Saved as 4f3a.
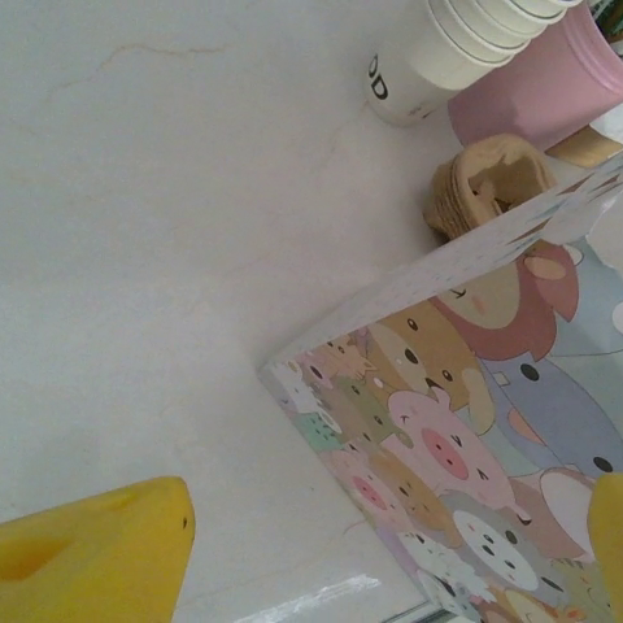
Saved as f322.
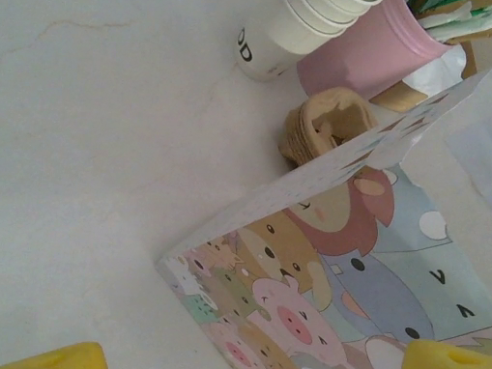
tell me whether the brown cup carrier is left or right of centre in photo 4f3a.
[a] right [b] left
[a] right
